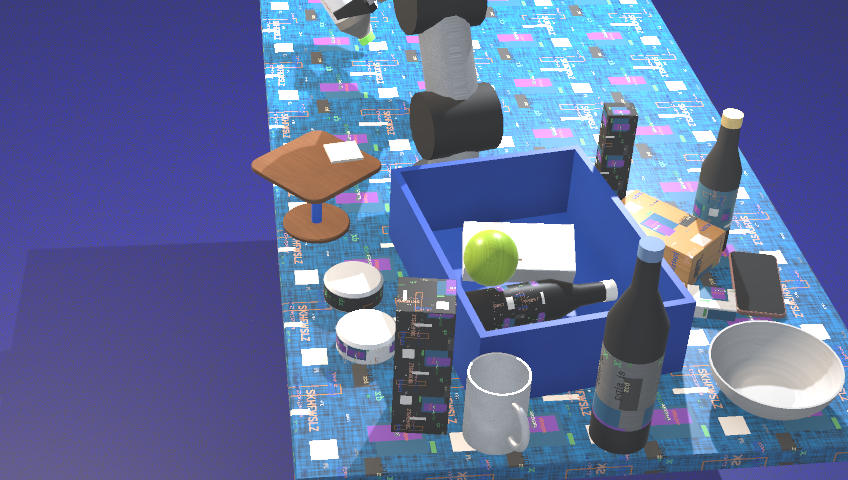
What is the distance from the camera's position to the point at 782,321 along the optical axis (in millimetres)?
1944

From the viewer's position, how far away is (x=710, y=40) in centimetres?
406.6

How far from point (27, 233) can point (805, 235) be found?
1.83 meters

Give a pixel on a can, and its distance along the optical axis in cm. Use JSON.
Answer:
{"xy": [366, 336], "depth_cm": 181.9}

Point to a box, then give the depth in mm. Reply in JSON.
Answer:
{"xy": [714, 302], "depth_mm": 1938}

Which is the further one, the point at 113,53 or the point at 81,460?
the point at 113,53

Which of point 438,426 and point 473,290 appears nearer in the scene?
point 438,426

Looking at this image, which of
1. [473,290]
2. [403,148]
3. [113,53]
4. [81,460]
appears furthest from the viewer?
[113,53]

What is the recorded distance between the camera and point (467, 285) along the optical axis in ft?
6.47

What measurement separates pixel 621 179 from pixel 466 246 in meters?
0.34

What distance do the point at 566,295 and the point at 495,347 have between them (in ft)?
0.70

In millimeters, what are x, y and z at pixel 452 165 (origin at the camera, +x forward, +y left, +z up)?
(2019, -42, 111)

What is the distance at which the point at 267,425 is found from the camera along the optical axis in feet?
8.66

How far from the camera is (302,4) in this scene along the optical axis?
2.70m

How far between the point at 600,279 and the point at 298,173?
47.2cm

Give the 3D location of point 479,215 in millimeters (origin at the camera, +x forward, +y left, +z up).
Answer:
(2090, -86, 38)

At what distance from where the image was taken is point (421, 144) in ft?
6.86

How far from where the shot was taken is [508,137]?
2321 millimetres

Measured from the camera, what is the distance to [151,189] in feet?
10.77
